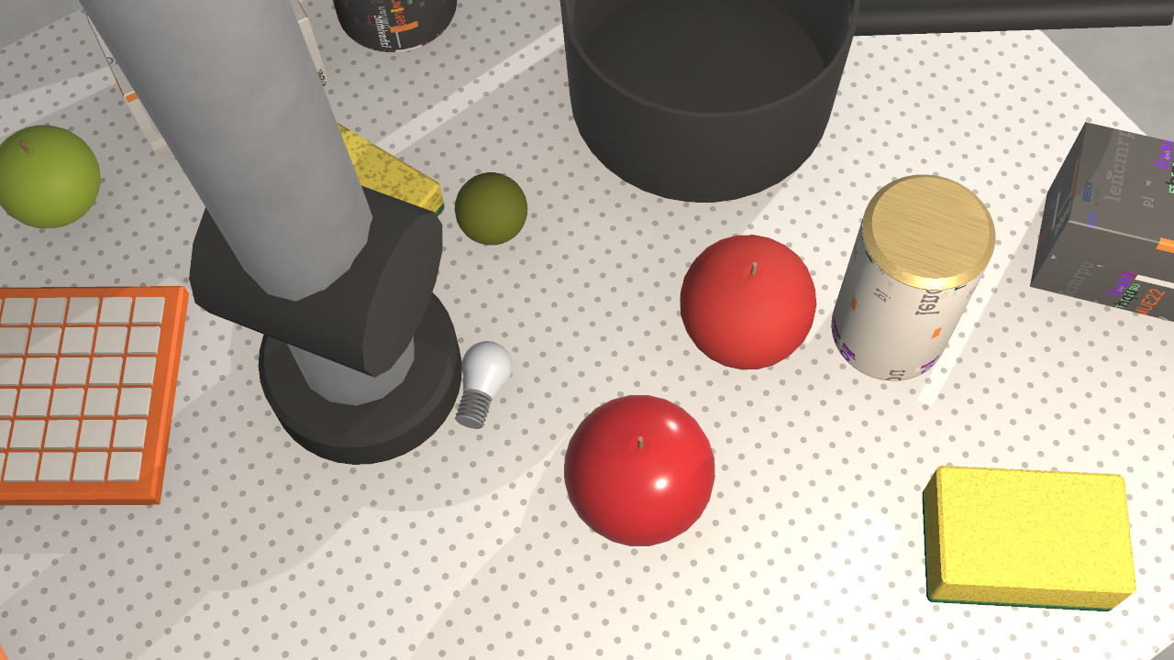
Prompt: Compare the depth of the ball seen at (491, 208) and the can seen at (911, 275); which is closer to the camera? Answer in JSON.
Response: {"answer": "can"}

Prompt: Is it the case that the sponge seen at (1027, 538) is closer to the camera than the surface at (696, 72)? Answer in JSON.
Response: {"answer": true}

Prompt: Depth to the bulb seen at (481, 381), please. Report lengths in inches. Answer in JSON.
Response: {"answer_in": 30.3}

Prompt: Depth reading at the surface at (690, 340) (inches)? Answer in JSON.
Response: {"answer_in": 31.6}

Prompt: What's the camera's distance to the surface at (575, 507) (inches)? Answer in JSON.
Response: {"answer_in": 28.4}

